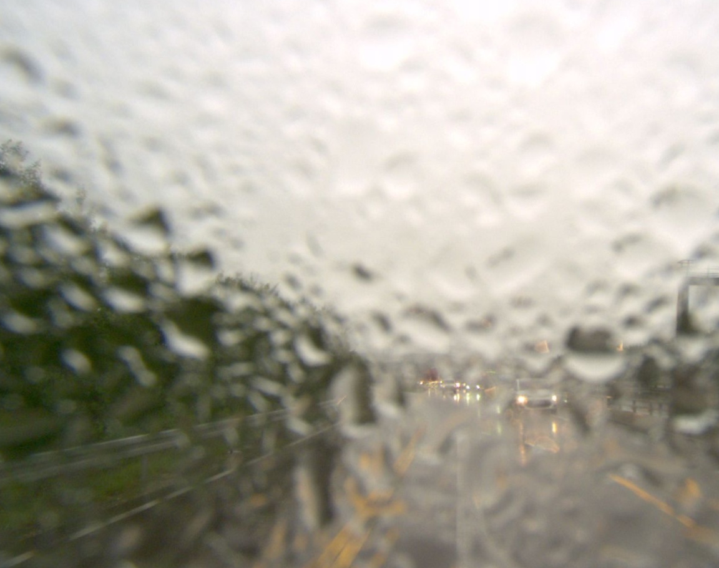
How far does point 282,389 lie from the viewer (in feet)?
100

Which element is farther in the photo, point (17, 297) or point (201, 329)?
point (201, 329)

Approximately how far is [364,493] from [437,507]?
1.53m

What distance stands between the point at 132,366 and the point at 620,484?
15.6 metres

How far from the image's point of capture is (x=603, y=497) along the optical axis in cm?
742

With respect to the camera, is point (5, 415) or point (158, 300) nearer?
point (5, 415)

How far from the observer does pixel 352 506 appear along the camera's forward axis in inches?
293

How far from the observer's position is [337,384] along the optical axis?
184 feet

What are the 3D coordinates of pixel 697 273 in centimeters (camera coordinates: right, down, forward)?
(2135, -85, 3341)

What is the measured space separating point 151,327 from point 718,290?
104ft

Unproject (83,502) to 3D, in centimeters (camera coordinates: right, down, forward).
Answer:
(-391, 320, 862)

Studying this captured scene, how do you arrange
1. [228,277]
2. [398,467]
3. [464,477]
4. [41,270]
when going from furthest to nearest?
[228,277], [41,270], [398,467], [464,477]

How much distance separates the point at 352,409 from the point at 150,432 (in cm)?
1764

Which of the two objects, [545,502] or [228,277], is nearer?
[545,502]

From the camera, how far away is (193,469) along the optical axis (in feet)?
38.2

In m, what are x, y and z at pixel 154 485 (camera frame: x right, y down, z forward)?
(-3.51, 3.57, 10.29)

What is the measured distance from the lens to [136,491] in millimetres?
9722

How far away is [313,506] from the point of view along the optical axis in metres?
7.53

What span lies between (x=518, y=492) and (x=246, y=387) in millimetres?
19520

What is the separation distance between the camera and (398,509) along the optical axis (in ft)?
23.3

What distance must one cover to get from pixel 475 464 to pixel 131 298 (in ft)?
37.2

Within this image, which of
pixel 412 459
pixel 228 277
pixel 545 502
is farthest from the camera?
pixel 228 277

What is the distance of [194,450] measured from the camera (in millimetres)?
12679
